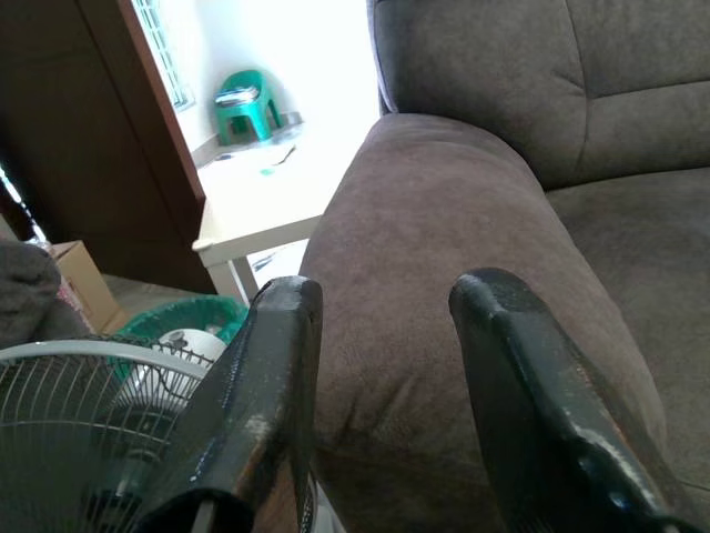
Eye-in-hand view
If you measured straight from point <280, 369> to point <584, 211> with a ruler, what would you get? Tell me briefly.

Estimated: 638 mm.

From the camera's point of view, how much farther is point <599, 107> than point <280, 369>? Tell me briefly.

It's 590 mm deeper.

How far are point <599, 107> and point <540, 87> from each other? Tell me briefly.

Close to 93 mm.

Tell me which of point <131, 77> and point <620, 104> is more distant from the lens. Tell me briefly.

Point <131, 77>.

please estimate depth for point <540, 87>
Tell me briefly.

Maybe 651 mm.

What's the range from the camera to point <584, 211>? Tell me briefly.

Close to 605 mm.

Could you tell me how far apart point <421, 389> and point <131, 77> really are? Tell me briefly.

My estimate is 1088 mm.

